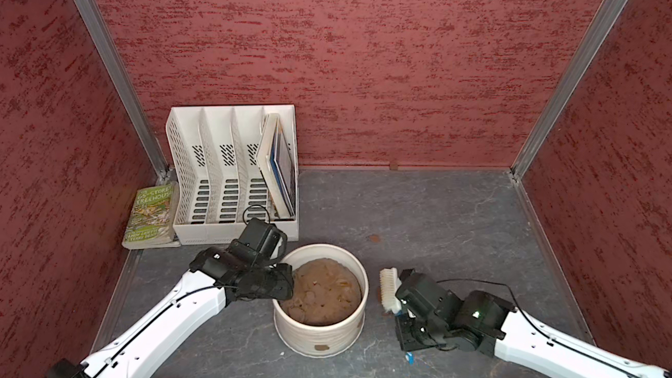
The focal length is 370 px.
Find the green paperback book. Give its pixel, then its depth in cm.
(151, 224), 103.7 cm
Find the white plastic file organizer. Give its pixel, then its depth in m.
(218, 186), 1.176 m
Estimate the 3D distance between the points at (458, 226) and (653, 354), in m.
0.495
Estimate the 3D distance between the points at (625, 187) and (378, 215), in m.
0.588
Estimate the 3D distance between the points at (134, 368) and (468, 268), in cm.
83.8
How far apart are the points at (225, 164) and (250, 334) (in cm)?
52.9
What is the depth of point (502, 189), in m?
1.190
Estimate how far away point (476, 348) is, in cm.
53.1
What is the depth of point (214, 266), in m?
0.554
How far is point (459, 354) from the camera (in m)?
0.861
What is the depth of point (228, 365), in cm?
84.3
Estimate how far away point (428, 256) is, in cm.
103.2
